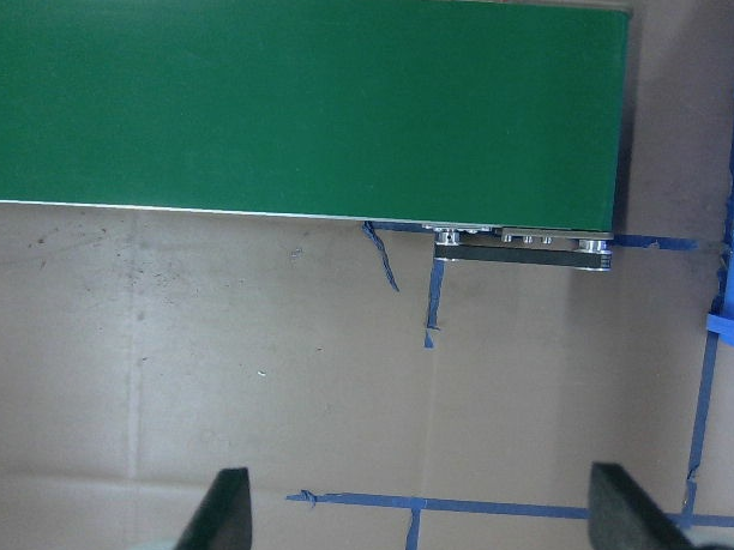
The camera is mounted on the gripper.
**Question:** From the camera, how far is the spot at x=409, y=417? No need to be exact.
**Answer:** Looks like 0.47 m.

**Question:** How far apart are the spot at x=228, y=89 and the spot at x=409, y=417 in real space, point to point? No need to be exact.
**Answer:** Around 0.30 m.

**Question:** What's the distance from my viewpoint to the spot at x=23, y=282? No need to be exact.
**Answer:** The depth is 0.47 m.

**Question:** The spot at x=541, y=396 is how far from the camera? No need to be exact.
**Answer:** Maybe 0.47 m.

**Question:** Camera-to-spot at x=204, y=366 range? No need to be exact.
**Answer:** It's 0.47 m away.

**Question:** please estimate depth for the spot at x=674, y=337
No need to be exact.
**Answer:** I'd say 0.46 m.

